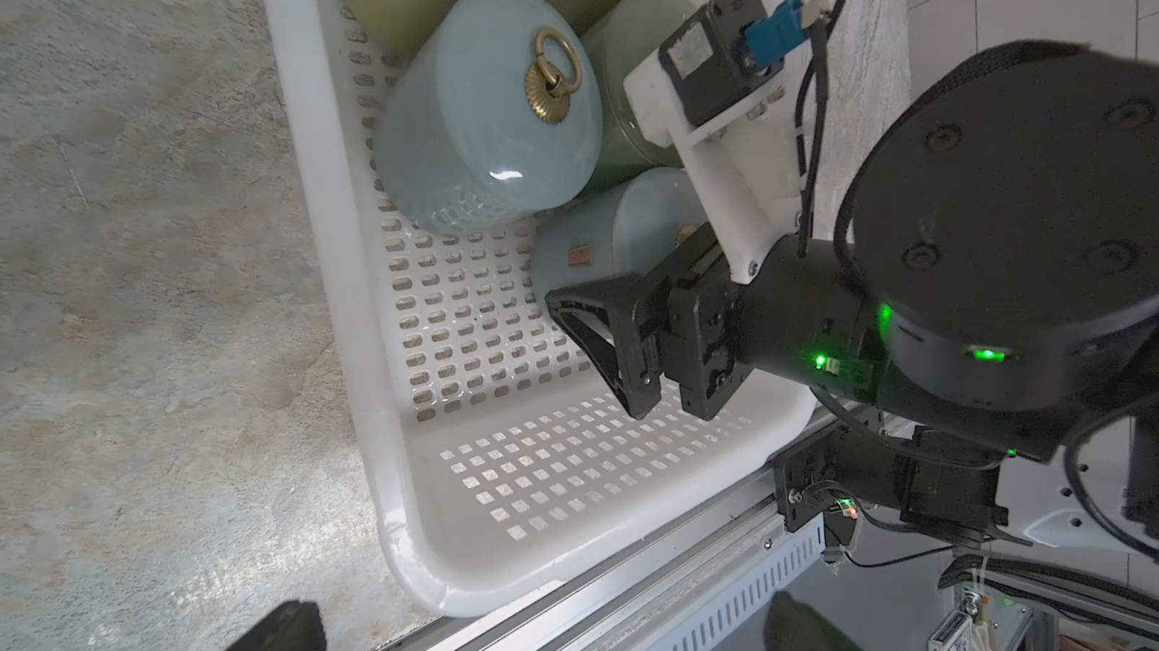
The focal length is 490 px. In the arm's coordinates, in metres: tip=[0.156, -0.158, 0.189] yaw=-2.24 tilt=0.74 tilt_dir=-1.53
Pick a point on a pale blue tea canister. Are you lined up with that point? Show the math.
Pale blue tea canister: pixel (611, 237)
Going straight down, the gripper lands at: (412, 497)
Gap right in the picture ≈ 0.105 m
Gap up in the picture ≈ 0.095 m
Picture right, in the arm's axes = (cos(yaw), sin(yaw)) = (cos(-2.24), sin(-2.24)) = (-0.620, -0.784)
Picture up, in the arm's axes = (-sin(yaw), cos(yaw)) = (0.784, -0.620)
Move = gap right × picture right + gap up × picture up = 0.105 × (-0.620, -0.784) + 0.095 × (0.784, -0.620) = (0.009, -0.141) m
Target = tip + move = (0.156, -0.158) + (0.009, -0.141) = (0.165, -0.299) m
Length of the move = √(0.009² + (-0.141)²) = 0.141 m
Lined up (within 0.02 m)? 0.141 ≥ 0.02, so no
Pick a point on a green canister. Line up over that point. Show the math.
Green canister: pixel (614, 76)
Going straight down, the gripper lands at: (412, 497)
Gap right in the picture ≈ 0.098 m
Gap up in the picture ≈ 0.162 m
Picture right, in the arm's axes = (cos(yaw), sin(yaw)) = (cos(-2.24), sin(-2.24)) = (-0.620, -0.784)
Picture up, in the arm's axes = (-sin(yaw), cos(yaw)) = (0.784, -0.620)
Move = gap right × picture right + gap up × picture up = 0.098 × (-0.620, -0.784) + 0.162 × (0.784, -0.620) = (0.066, -0.177) m
Target = tip + move = (0.156, -0.158) + (0.066, -0.177) = (0.222, -0.335) m
Length of the move = √(0.066² + (-0.177)²) = 0.189 m
Lined up already (within 0.02 m)? 0.189 ≥ 0.02, so no
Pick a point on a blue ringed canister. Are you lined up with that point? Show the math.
Blue ringed canister: pixel (488, 107)
Going straight down, the gripper lands at: (412, 497)
Gap right in the picture ≈ 0.029 m
Gap up in the picture ≈ 0.129 m
Picture right, in the arm's axes = (cos(yaw), sin(yaw)) = (cos(-2.24), sin(-2.24)) = (-0.620, -0.784)
Picture up, in the arm's axes = (-sin(yaw), cos(yaw)) = (0.784, -0.620)
Move = gap right × picture right + gap up × picture up = 0.029 × (-0.620, -0.784) + 0.129 × (0.784, -0.620) = (0.083, -0.103) m
Target = tip + move = (0.156, -0.158) + (0.083, -0.103) = (0.239, -0.261) m
Length of the move = √(0.083² + (-0.103)²) = 0.132 m
Lined up (within 0.02 m)? 0.132 ≥ 0.02, so no
